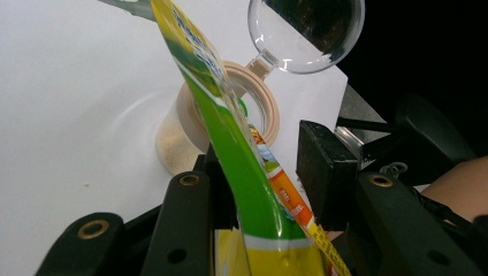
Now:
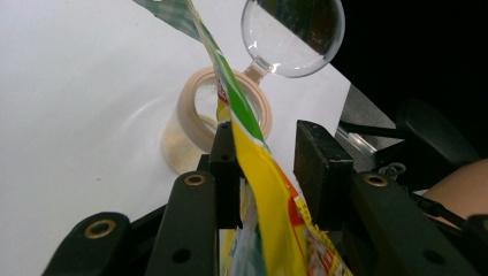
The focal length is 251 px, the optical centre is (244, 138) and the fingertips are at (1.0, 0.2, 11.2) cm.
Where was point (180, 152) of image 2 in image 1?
[176, 153]
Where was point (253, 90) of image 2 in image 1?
[259, 86]
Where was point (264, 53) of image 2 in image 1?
[271, 47]
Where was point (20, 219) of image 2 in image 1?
out of view
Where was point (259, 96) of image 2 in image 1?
[265, 93]
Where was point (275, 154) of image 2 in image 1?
[276, 154]
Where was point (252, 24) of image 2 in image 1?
[259, 14]
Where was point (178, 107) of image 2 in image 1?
[178, 103]
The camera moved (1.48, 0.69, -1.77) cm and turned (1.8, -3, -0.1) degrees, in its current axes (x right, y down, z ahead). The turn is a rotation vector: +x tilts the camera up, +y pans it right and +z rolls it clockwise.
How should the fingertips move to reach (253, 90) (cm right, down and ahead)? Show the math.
Match in image 1: (259, 86)
Lens distortion: small
Without the rotation = (259, 86) rotated by (-1.8, 3, 0.1) degrees = (272, 94)
Disparity in x = 272 − 253 = 19 px
Pixels from centre = 272 − 244 = 28 px
Depth = (focal length × move right − pixels from centre × move ahead) / disparity = (251 × 1.48 − 28 × (-1.77)) / 19 = (371.48 − (-49.56)) / 19 = 421.04 / 19 = 22.2 cm
Right of the camera = (x − centre x) × depth / focal length = (253 − 244) × 22.2 / 251 = 0.8 cm
Down from the camera = (y − centre y) × depth / focal length = (90 − 138) × 22.2 / 251 = -4.2 cm
Offset = (right, down, depth) − fingertips = (0.8, -4.2, 22.2) − (1.0, 0.2, 11.2) = (-0.2, -4.4, 11.0) cm
Is that point where the fingertips would close? no
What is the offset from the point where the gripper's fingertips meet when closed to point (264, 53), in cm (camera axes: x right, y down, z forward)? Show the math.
Match in image 1: (271, 47)
Lens distortion: small
Without the rotation = (271, 47) rotated by (-1.8, 3, 0.1) degrees = (284, 55)
Disparity in x = 284 − 264 = 20 px
Pixels from centre = 284 − 244 = 40 px
Depth = (focal length × move right − pixels from centre × move ahead) / disparity = (251 × 1.48 − 40 × (-1.77)) / 20 = (371.48 − (-70.8)) / 20 = 442.28 / 20 = 22.1 cm
Right of the camera = (x − centre x) × depth / focal length = (264 − 244) × 22.1 / 251 = 1.8 cm
Down from the camera = (y − centre y) × depth / focal length = (53 − 138) × 22.1 / 251 = -7.5 cm
Offset = (right, down, depth) − fingertips = (1.8, -7.5, 22.1) − (1.0, 0.2, 11.2) = (0.8, -7.7, 10.9) cm
Is that point where the fingertips would close? no
